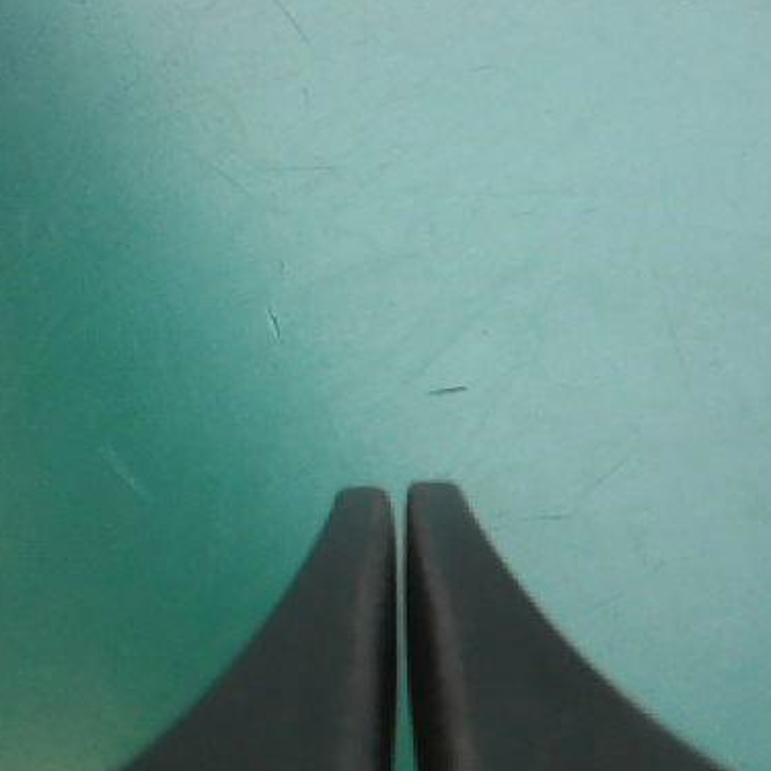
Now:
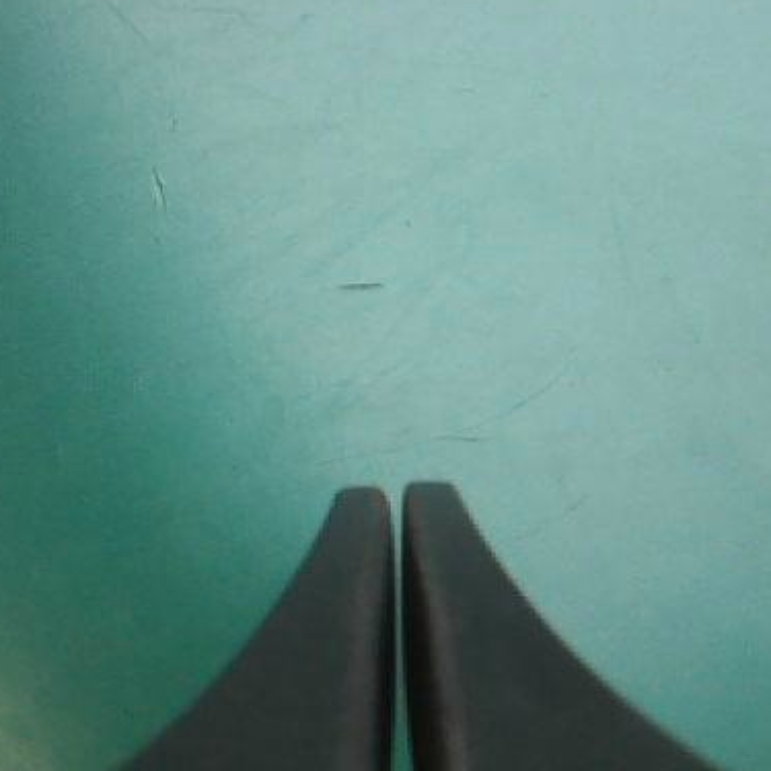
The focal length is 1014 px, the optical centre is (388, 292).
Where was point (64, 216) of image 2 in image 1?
[198, 353]
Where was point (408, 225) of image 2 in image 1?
[484, 334]
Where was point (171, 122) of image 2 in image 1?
[279, 265]
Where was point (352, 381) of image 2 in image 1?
[448, 473]
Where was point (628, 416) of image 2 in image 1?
[692, 486]
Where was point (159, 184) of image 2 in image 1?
[273, 318]
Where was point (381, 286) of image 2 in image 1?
[466, 389]
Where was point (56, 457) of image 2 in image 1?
[207, 556]
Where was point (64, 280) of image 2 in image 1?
[202, 406]
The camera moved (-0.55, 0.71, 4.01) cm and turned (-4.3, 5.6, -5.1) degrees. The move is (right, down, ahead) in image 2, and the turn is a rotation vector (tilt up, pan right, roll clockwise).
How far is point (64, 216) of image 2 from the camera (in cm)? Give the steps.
In image 1: (198, 353)
Lens distortion: small
With the camera's turn undone = (198, 353) rotated by (4.3, -5.6, 5.1) degrees = (92, 255)
Shift in y = 255 - 216 = 39 px
Pixels from centre = 255 - 292 = -37 px
Depth = (focal length * move down - pixels from centre * move ahead) / shift = (1014 * 0.71 - (-37) * 4.01) / 39 = (719.94 - (-148.37)) / 39 = 868.31 / 39 = 22.3 cm
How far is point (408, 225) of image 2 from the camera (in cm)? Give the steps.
In image 1: (484, 334)
Lens distortion: small
With the camera's turn undone = (484, 334) rotated by (4.3, -5.6, 5.1) degrees = (384, 262)
Shift in y = 262 - 225 = 37 px
Pixels from centre = 262 - 292 = -30 px
Depth = (focal length * move down - pixels from centre * move ahead) / shift = (1014 * 0.71 - (-30) * 4.01) / 37 = (719.94 - (-120.3)) / 37 = 840.24 / 37 = 22.7 cm
